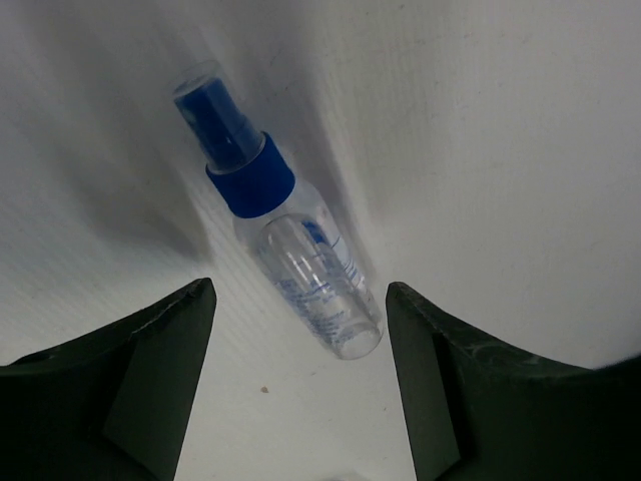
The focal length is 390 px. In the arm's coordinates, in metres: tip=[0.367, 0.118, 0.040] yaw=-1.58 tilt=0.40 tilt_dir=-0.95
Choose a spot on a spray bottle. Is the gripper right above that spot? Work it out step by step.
Spray bottle: pixel (300, 266)
Going straight down, the gripper lands at: (298, 288)
Gap right in the picture ~ -0.001 m
Gap up in the picture ~ 0.018 m
Picture right, in the arm's axes = (cos(yaw), sin(yaw)) = (cos(-1.58), sin(-1.58)) = (-0.009, -1.000)
Picture up, in the arm's axes = (-sin(yaw), cos(yaw)) = (1.000, -0.009)
Move = gap right * picture right + gap up * picture up = -0.001 * (-0.009, -1.000) + 0.018 * (1.000, -0.009) = (0.018, 0.001) m
New position = tip + move = (0.367, 0.118) + (0.018, 0.001) = (0.385, 0.119) m
Length of the move = sqrt(0.018**2 + 0.001**2) = 0.018 m
Lined up (within 0.02 m)? 0.018 < 0.02, so yes
